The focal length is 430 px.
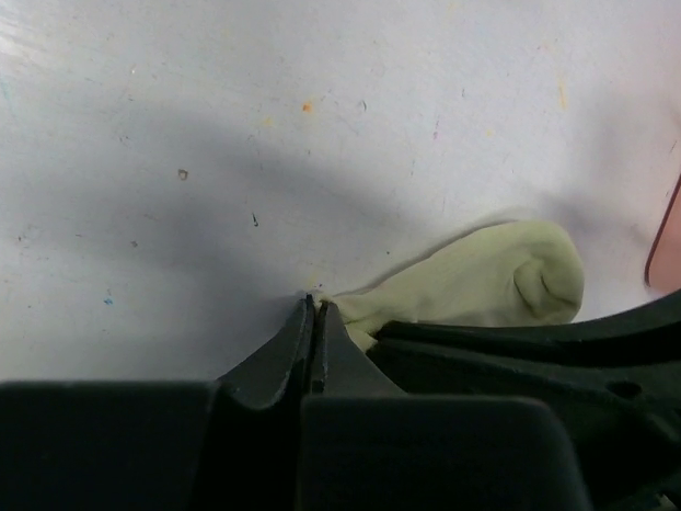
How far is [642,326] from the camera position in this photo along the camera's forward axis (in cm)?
14.6

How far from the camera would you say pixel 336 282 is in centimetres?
15.9

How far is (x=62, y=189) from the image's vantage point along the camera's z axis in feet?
0.34

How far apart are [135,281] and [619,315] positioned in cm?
16.8

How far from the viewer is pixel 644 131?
0.27m

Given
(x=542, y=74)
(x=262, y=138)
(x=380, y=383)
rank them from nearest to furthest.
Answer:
(x=380, y=383) < (x=262, y=138) < (x=542, y=74)

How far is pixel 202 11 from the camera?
110mm

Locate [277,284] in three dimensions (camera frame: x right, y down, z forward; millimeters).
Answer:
(-21, 10, 145)

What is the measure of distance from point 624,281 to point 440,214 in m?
0.21

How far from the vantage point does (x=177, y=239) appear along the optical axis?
12.2 centimetres

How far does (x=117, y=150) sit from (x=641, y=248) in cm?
34.4

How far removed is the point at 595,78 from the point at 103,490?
0.863ft

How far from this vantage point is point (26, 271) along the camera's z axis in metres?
0.10

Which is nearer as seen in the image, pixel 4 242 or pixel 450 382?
pixel 4 242

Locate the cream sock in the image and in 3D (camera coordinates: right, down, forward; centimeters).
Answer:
(481,284), at (6.7, 1.4, 20.3)

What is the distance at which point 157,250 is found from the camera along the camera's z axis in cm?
12.0

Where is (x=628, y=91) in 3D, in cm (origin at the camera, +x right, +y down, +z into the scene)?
(16.3, -9.3, 24.2)

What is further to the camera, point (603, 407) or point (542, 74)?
point (542, 74)
